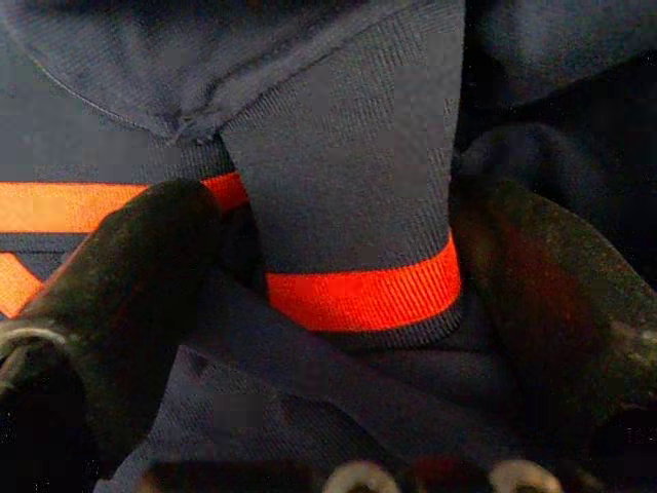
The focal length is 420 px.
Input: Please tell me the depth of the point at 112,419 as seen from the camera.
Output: 5.9 cm
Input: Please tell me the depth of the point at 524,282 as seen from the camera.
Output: 7.1 cm
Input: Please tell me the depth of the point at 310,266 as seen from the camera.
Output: 9.6 cm
